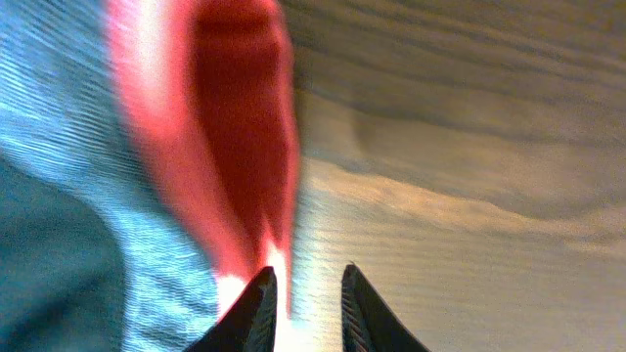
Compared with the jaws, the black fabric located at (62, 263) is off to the left.
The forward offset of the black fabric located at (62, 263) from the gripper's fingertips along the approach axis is 4 cm.
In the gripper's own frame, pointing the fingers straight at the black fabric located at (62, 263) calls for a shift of 11 cm to the left and 2 cm down.
